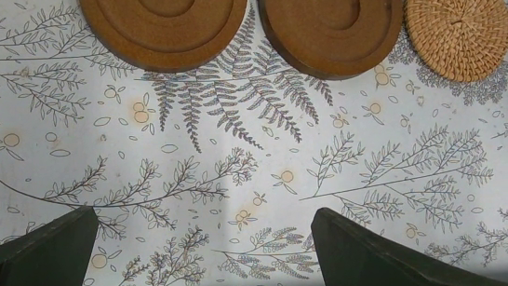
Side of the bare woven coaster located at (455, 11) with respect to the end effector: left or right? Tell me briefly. Should be right.
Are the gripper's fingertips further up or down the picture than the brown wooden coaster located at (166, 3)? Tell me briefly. The gripper's fingertips are further down in the picture.
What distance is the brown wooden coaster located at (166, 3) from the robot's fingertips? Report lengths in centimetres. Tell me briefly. I estimate 15.4 centimeters.
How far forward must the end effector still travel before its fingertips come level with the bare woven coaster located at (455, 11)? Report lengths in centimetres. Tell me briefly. Roughly 19.5 centimeters ahead of the tips.
